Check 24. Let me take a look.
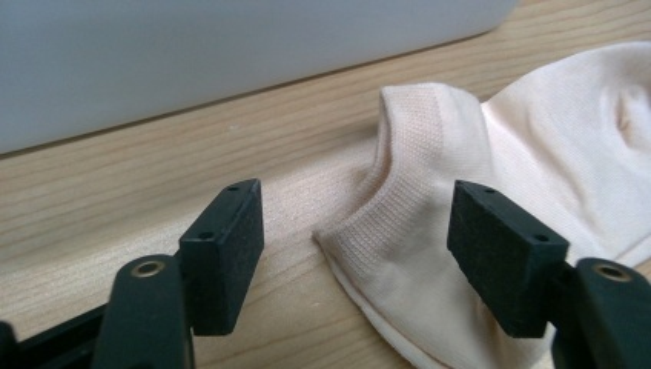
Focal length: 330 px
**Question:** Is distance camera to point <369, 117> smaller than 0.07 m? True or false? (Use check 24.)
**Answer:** False

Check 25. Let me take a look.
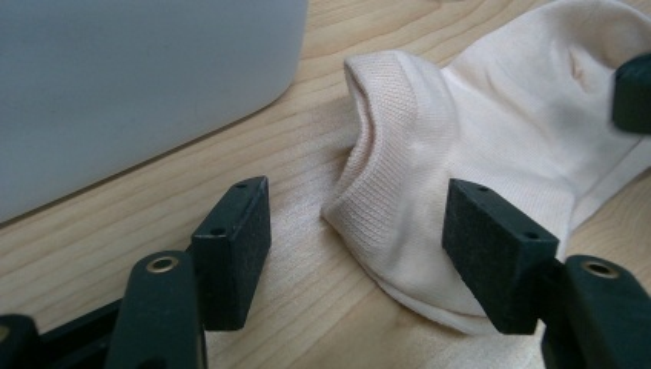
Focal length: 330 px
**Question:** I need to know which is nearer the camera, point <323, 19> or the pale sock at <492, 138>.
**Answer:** The pale sock at <492, 138>

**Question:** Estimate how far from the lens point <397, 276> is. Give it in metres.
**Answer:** 0.103 m

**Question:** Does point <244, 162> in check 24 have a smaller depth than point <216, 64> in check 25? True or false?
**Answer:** False

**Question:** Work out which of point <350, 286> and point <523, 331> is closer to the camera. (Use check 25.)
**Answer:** Point <523, 331>

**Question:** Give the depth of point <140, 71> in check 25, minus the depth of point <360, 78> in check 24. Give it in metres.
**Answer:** -0.076 m

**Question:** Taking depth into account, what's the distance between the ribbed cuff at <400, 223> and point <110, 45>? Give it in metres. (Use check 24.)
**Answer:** 0.103 m

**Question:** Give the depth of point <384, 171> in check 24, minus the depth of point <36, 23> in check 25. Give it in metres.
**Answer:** 0.038 m

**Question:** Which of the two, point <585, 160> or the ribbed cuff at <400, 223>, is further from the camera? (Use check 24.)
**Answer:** Point <585, 160>

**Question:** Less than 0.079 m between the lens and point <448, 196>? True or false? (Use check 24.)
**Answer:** False

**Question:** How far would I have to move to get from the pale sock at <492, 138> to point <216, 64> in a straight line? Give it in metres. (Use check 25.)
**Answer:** 0.102 m

